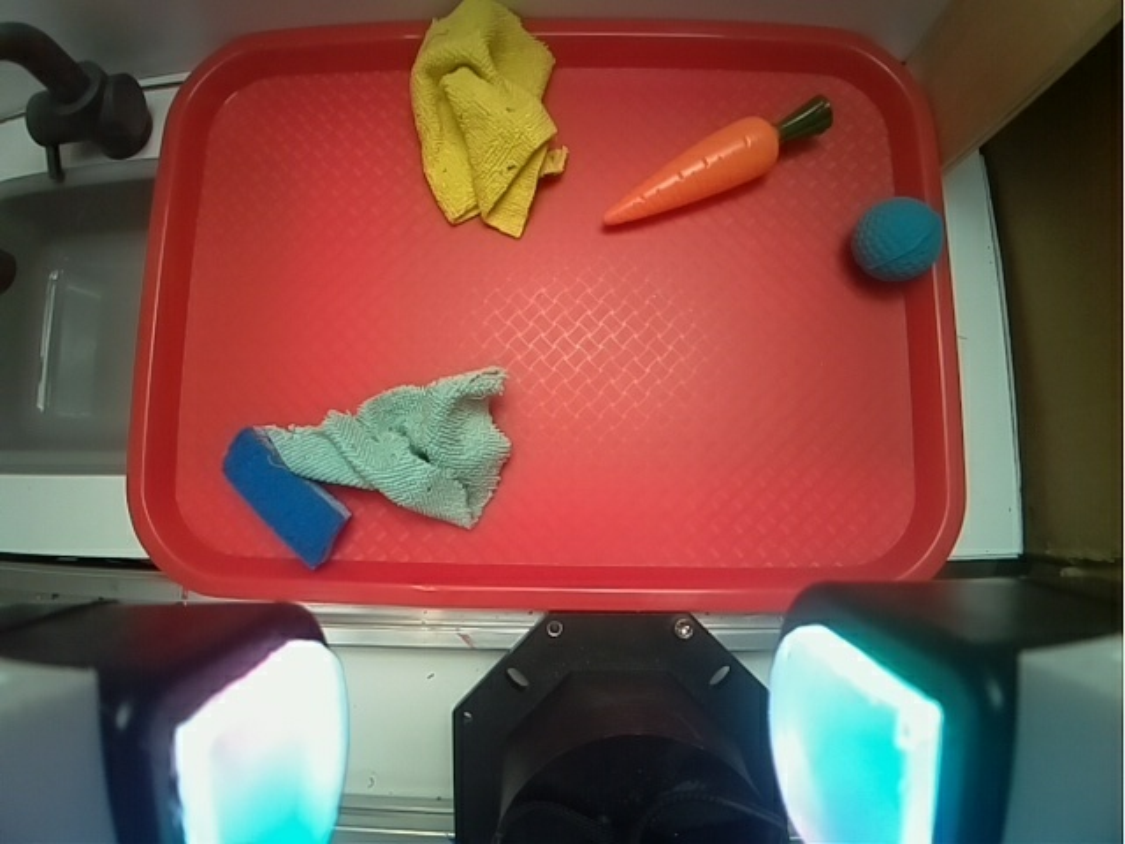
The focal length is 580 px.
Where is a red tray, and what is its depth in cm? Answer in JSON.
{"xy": [728, 412], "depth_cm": 28.4}
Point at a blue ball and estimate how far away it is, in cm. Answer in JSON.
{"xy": [897, 241], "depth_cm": 26.6}
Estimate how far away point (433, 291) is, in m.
0.294
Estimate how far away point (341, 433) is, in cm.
27.4
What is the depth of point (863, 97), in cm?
29.8
